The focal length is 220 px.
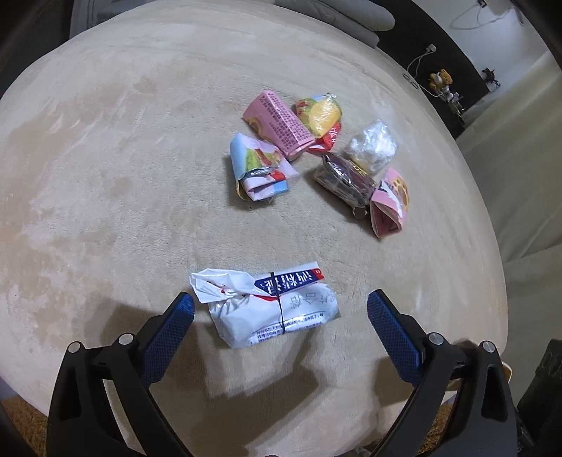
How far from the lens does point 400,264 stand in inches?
7.40

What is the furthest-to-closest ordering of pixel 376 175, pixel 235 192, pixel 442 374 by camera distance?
pixel 376 175 → pixel 235 192 → pixel 442 374

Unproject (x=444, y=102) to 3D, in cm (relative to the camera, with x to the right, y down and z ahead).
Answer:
(131.9, -106.7, 113.5)

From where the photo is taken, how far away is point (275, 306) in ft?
0.359

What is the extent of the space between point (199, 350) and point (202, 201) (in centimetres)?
10.0

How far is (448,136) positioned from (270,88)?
98.0cm

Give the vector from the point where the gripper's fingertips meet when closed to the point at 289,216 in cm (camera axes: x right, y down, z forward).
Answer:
(0.6, -4.9, 3.5)

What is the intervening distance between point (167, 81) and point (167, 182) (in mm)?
123

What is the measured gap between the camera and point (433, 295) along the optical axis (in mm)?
217

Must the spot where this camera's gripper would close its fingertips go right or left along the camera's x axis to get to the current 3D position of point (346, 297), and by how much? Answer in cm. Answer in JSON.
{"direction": "right", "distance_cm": 5.1}

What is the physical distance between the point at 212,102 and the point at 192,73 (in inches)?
2.14

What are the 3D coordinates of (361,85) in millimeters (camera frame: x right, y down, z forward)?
(156, -291, 329)

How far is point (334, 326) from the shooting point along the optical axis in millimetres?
153

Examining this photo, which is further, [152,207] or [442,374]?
[152,207]

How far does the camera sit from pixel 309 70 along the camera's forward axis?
26.9 cm

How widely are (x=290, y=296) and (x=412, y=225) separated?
0.615ft

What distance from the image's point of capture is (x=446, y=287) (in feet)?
0.794

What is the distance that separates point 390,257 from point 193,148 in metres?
0.195

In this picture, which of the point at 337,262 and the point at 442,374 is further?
the point at 337,262

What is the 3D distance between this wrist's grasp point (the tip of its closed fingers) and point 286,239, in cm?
4.2

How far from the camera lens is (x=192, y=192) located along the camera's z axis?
0.142m

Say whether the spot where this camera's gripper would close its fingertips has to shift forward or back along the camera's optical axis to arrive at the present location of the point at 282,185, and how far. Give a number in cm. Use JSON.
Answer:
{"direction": "forward", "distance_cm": 2.1}

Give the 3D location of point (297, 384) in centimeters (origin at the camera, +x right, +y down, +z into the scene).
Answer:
(1.1, 10.9, 13.1)

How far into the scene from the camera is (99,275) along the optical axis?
99 mm

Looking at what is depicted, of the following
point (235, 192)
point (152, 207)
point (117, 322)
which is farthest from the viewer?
point (235, 192)

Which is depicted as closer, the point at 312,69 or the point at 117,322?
the point at 117,322

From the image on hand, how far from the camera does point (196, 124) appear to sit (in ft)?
0.516
